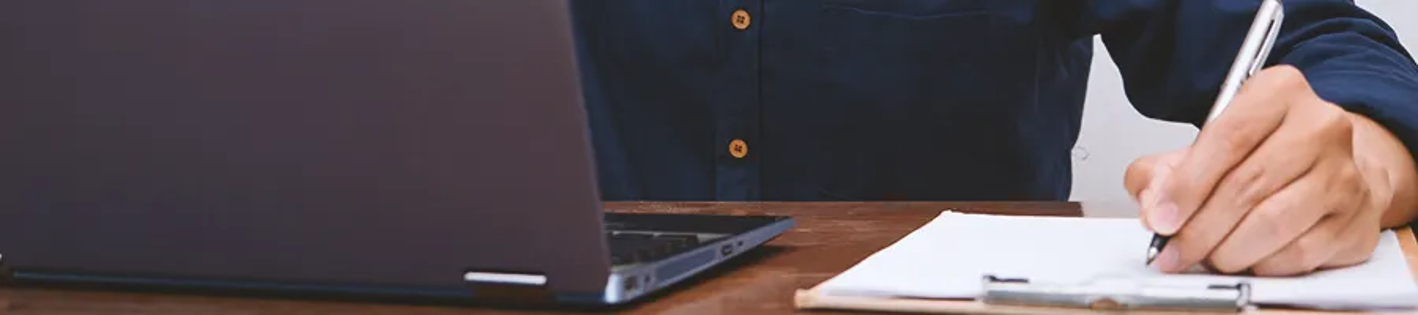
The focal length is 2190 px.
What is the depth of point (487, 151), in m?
0.86
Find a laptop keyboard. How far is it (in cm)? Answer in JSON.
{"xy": [648, 246], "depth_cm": 98.9}
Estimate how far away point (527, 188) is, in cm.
85.9
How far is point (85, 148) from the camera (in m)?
0.93
